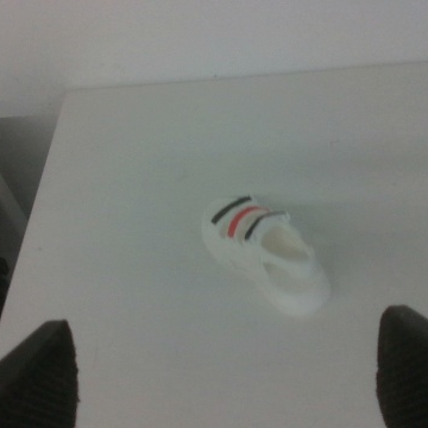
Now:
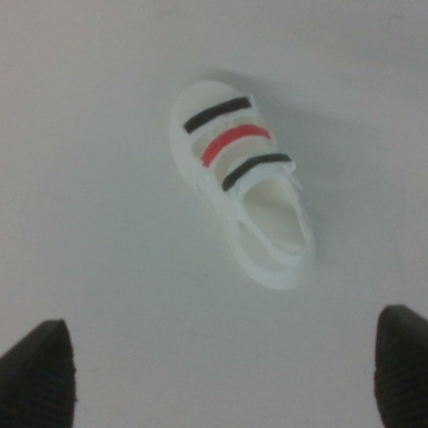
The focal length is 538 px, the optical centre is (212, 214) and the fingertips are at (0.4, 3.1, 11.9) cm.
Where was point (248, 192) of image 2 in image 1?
[263, 238]
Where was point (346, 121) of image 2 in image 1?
[325, 204]
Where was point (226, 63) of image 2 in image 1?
[231, 191]
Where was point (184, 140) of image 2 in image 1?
[213, 231]
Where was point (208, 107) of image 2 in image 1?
[223, 207]
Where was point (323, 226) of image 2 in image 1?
[331, 269]
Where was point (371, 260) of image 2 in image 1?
[374, 283]
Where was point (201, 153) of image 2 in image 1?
[226, 232]
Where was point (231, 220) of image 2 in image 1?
[258, 266]
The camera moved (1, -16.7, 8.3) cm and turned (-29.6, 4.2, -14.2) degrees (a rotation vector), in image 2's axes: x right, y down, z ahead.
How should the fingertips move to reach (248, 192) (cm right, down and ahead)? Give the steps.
Same point in image 1: (263, 238)
Lens distortion: small
Corrected for the turn = (263, 238) rotated by (29.6, -4.2, 14.2) degrees = (256, -48)
Disparity in y = -48 − 192 = -240 px
Pixels from centre = -48 − 214 = -262 px
Depth = (focal length × move down − pixels from centre × move ahead) / disparity = (538 × (-16.7) − (-262) × 8.3) / (-240) = (-8984.6 − (-2174.6)) / (-240) = -6810 / (-240) = 28.4 cm
Right of the camera = (x − centre x) × depth / focal length = (248 − 212) × 28.4 / 538 = 1.9 cm
Down from the camera = (y − centre y) × depth / focal length = (192 − 214) × 28.4 / 538 = -1.2 cm
Offset = (right, down, depth) − fingertips = (1.9, -1.2, 28.4) − (0.4, 3.1, 11.9) = (1.5, -4.3, 16.5) cm
Would the fingertips close on that exact spot? no
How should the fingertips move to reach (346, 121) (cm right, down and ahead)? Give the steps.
Same point in image 1: (325, 204)
Lens distortion: small
Corrected for the turn = (325, 204) rotated by (29.6, -4.2, 14.2) degrees = (334, -70)
Disparity in y = -70 − 121 = -191 px
Pixels from centre = -70 − 214 = -284 px
Depth = (focal length × move down − pixels from centre × move ahead) / disparity = (538 × (-16.7) − (-284) × 8.3) / (-191) = (-8984.6 − (-2357.2)) / (-191) = -6627.4 / (-191) = 34.7 cm
Right of the camera = (x − centre x) × depth / focal length = (346 − 212) × 34.7 / 538 = 8.6 cm
Down from the camera = (y − centre y) × depth / focal length = (121 − 214) × 34.7 / 538 = -6.0 cm
Offset = (right, down, depth) − fingertips = (8.6, -6.0, 34.7) − (0.4, 3.1, 11.9) = (8.2, -9.1, 22.8) cm
Would the fingertips close on that exact spot? no
